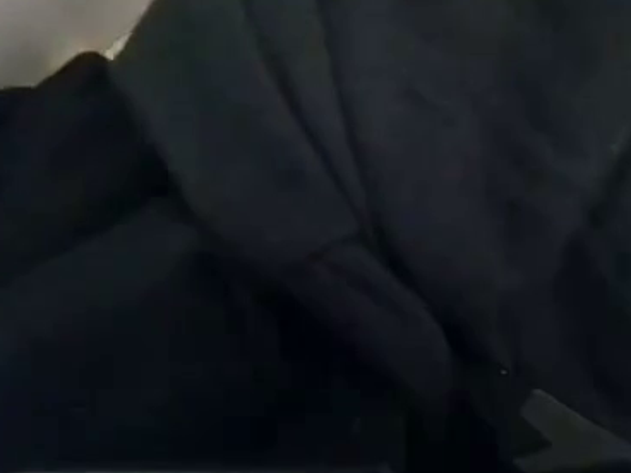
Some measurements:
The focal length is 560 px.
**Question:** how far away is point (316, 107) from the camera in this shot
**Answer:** about 10.0 centimetres

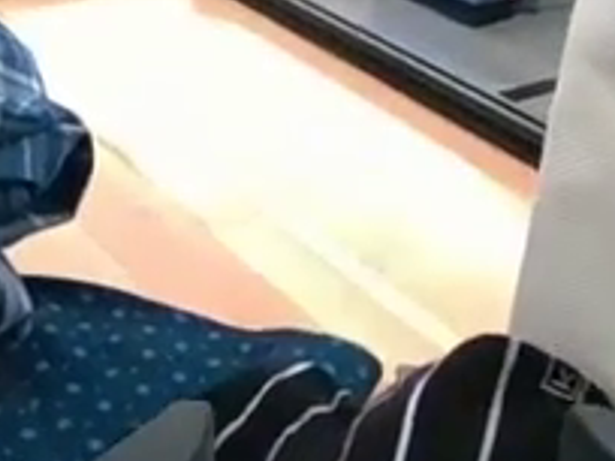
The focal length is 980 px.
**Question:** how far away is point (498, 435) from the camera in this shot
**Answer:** about 23.3 centimetres

